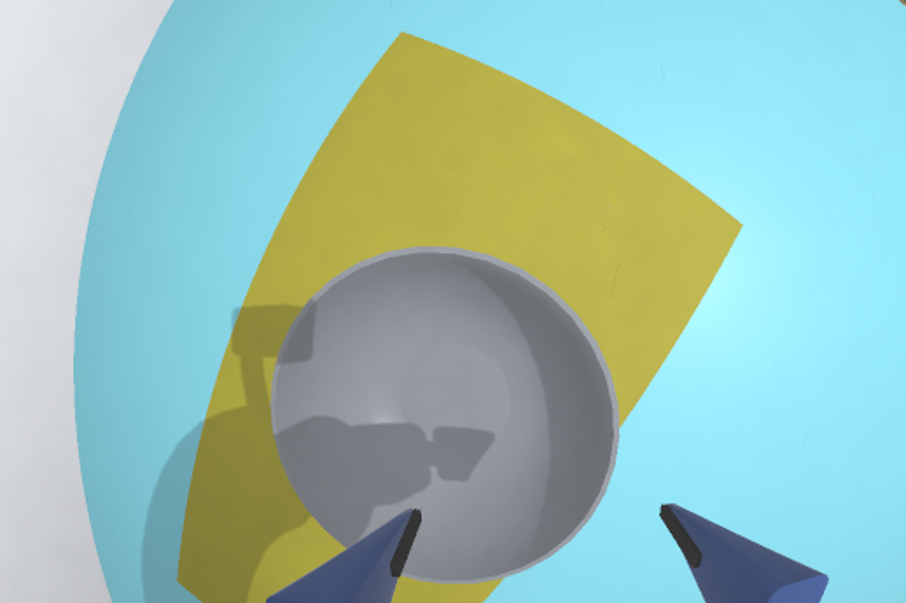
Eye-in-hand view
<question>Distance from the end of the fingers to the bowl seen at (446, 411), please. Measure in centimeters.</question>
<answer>Approximately 15.1 cm.</answer>
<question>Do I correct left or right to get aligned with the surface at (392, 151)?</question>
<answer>Left, I think.</answer>
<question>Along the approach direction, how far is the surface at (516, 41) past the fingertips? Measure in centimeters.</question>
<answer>Roughly 14.2 cm ahead of the tips.</answer>
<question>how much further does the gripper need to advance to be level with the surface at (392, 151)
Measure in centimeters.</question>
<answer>The surface at (392, 151) is 14.4 cm ahead.</answer>
